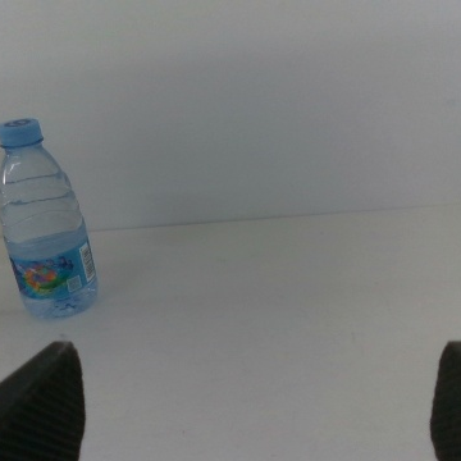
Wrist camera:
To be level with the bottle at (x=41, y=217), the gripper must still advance thirty-five centimetres.
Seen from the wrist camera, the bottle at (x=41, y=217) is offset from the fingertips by sixteen centimetres left.
